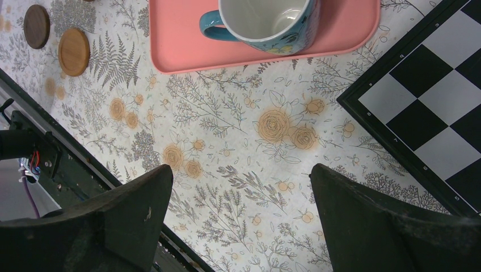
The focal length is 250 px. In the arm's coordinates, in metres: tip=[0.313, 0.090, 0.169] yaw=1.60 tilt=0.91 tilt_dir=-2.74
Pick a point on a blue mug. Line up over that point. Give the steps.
Blue mug: pixel (266, 22)
Going straight down, the gripper lands at: (302, 147)
Error right in the picture ≈ -0.034 m
Error up in the picture ≈ 0.144 m
Picture right, in the arm's axes = (cos(yaw), sin(yaw)) = (cos(1.60), sin(1.60)) = (-0.029, 1.000)
Picture up, in the arm's axes = (-sin(yaw), cos(yaw)) = (-1.000, -0.029)
Move = error right × picture right + error up × picture up = -0.034 × (-0.029, 1.000) + 0.144 × (-1.000, -0.029) = (-0.143, -0.038) m
Goal = tip + move = (0.313, 0.090) + (-0.143, -0.038) = (0.170, 0.052) m
Length of the move = √((-0.143)² + (-0.038)²) = 0.148 m
Already lined up (within 0.02 m)? 0.148 ≥ 0.02, so no
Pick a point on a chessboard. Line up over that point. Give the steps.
Chessboard: pixel (431, 113)
Going straight down, the gripper lands at: (302, 147)
Error right in the picture ≈ 0.123 m
Error up in the picture ≈ 0.036 m
Picture right, in the arm's axes = (cos(yaw), sin(yaw)) = (cos(1.60), sin(1.60)) = (-0.029, 1.000)
Picture up, in the arm's axes = (-sin(yaw), cos(yaw)) = (-1.000, -0.029)
Move = error right × picture right + error up × picture up = 0.123 × (-0.029, 1.000) + 0.036 × (-1.000, -0.029) = (-0.040, 0.122) m
Goal = tip + move = (0.313, 0.090) + (-0.040, 0.122) = (0.273, 0.212) m
Length of the move = √((-0.040)² + 0.122²) = 0.128 m
Already lined up (within 0.02 m)? 0.128 ≥ 0.02, so no
